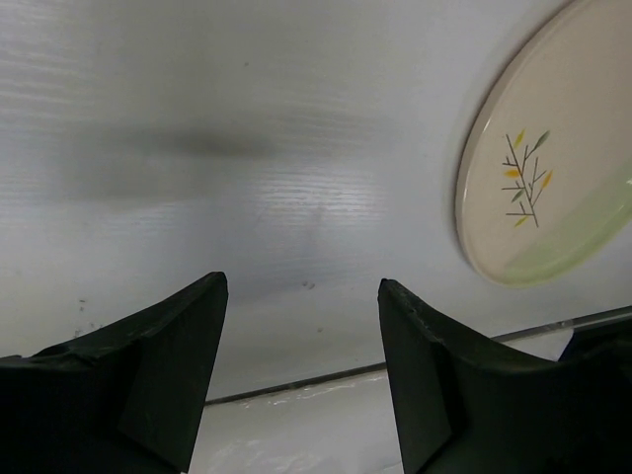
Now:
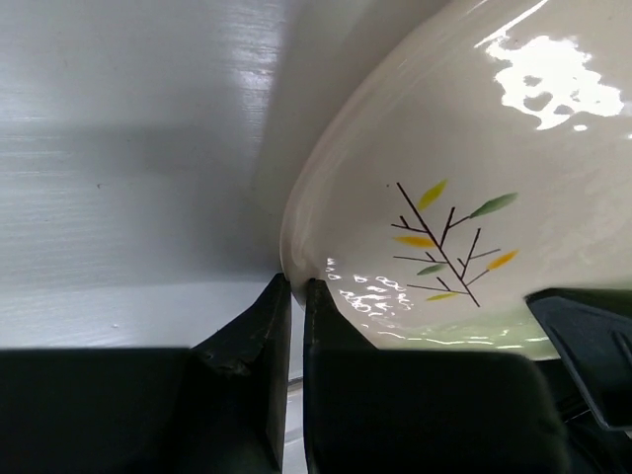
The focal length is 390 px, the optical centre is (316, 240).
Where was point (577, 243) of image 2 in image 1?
out of view
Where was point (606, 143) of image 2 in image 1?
out of view
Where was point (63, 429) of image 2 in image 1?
on the gripper
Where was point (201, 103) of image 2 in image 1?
[471, 118]
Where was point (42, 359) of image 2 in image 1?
on the gripper
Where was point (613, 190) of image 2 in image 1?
out of view
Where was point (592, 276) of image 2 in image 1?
out of view
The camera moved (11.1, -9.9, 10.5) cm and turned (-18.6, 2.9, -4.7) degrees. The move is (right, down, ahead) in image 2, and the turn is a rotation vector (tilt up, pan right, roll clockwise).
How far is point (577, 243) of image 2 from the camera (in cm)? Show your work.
Same point in image 1: out of view, so can't triangulate
Estimated depth ≈ 16.0 cm
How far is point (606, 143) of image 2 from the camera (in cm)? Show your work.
Same point in image 1: out of view, so can't triangulate
Estimated depth ≈ 12.2 cm
